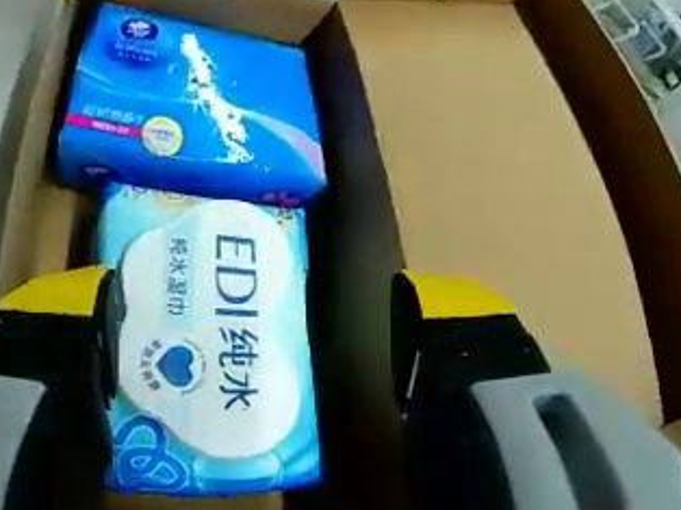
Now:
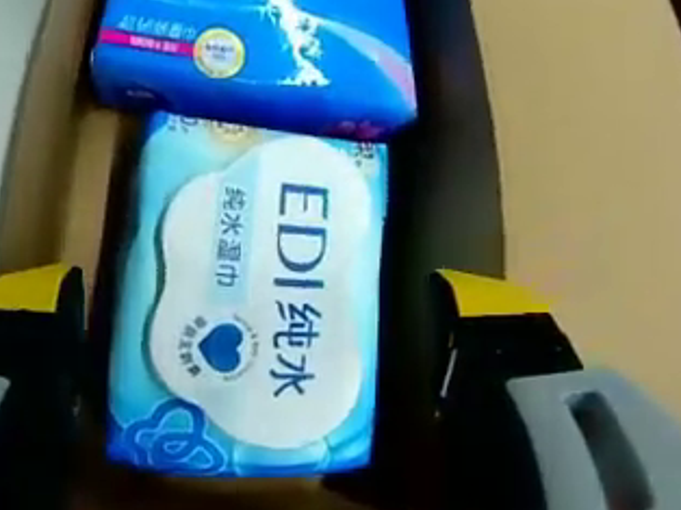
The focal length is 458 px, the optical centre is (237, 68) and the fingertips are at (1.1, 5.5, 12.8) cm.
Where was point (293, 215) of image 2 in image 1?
[228, 259]
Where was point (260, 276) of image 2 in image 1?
[204, 307]
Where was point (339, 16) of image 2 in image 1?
[259, 108]
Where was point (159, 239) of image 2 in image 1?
[118, 280]
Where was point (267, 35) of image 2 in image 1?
[201, 122]
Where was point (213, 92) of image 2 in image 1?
[158, 167]
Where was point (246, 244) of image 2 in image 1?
[190, 281]
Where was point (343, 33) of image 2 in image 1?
[263, 121]
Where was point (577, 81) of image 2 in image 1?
[464, 146]
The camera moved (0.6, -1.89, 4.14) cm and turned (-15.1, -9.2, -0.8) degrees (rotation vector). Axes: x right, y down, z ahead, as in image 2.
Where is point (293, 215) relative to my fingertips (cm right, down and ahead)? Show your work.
Same point in image 1: (228, 259)
Lens distortion: too large to triangulate
Depth by eye ≈ 14.7 cm
Right of the camera ≈ 1.9 cm
Down from the camera ≈ 4.9 cm
From the fingertips = (right, down, depth) - fingertips = (1.9, 4.9, 14.7) - (1.1, 5.5, 12.8) = (0.8, -0.6, 1.9) cm
Is that point where the fingertips would close? no
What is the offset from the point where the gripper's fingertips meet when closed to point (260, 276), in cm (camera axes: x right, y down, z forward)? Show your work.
Same point in image 1: (204, 307)
Lens distortion: too large to triangulate
Depth by eye ≈ 13.6 cm
Right of the camera ≈ 0.7 cm
Down from the camera ≈ 6.7 cm
From the fingertips = (right, down, depth) - fingertips = (0.7, 6.7, 13.6) - (1.1, 5.5, 12.8) = (-0.4, 1.2, 0.8) cm
Is that point where the fingertips would close? maybe
